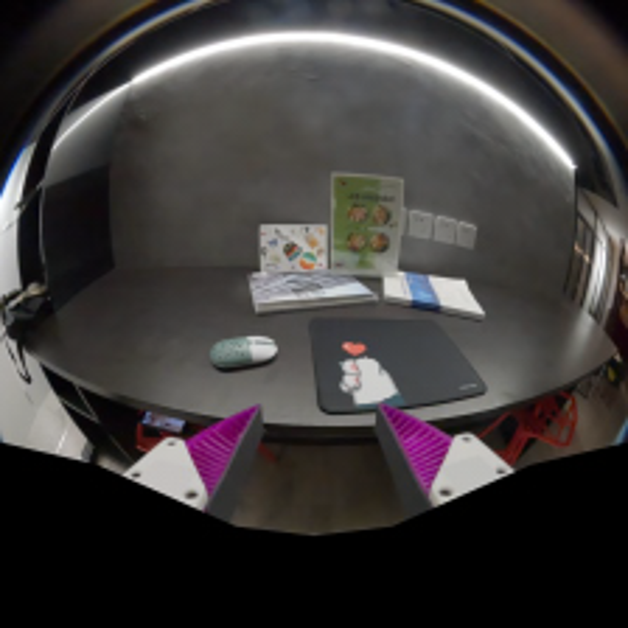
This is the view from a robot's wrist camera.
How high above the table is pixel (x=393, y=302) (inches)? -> 0.0
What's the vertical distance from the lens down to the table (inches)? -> 10.0
